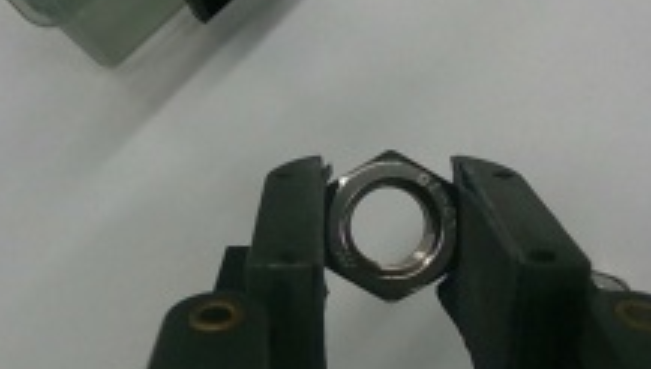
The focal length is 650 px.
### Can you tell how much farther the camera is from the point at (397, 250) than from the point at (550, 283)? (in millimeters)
I'd say 85 mm.

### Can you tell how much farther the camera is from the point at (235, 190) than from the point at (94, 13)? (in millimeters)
I'd say 20 mm.

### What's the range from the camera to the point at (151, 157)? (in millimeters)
About 157 mm from the camera.

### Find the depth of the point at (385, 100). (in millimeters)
Approximately 156 mm.

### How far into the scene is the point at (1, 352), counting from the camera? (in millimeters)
About 150 mm from the camera.

